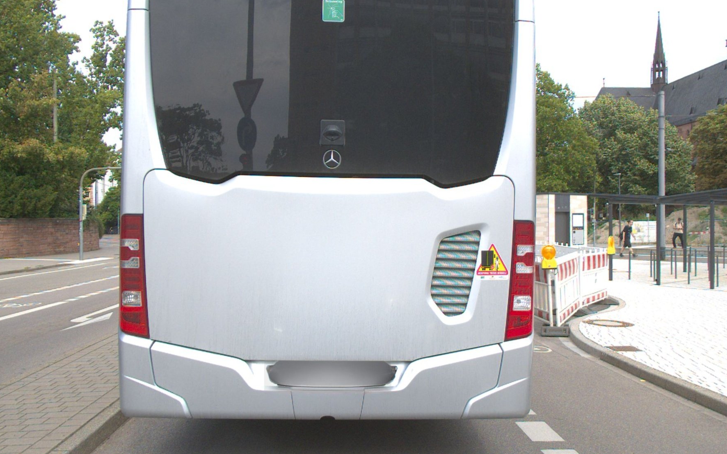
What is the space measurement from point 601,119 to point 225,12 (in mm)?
80360

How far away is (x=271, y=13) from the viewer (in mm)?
3841

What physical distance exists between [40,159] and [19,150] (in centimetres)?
119

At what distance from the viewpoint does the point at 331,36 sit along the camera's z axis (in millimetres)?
3710

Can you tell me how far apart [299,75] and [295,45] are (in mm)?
165

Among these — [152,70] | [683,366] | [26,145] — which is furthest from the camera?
[26,145]

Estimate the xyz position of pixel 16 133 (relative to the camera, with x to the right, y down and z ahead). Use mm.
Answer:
(-21864, -5587, 41968)

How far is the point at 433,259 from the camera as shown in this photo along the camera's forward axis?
3.79 metres

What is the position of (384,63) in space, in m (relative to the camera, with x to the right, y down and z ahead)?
(0.12, -0.90, 3.84)

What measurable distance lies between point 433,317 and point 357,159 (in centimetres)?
97

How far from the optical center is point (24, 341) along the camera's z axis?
380 inches

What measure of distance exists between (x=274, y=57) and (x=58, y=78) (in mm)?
45697

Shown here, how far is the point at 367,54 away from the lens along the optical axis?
381cm

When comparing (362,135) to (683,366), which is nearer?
(362,135)

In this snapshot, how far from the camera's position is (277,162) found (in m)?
3.80

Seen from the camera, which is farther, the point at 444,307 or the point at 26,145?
the point at 26,145

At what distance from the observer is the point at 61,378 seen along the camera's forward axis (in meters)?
6.36

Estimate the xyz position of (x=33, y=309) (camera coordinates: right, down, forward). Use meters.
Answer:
(-6.92, 1.65, 13.95)

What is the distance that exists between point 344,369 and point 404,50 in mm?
1755

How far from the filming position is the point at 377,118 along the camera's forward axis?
3.78 metres

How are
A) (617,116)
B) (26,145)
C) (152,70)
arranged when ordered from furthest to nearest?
(617,116) > (26,145) > (152,70)

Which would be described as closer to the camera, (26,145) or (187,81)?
(187,81)

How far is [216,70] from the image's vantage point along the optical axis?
12.3 feet
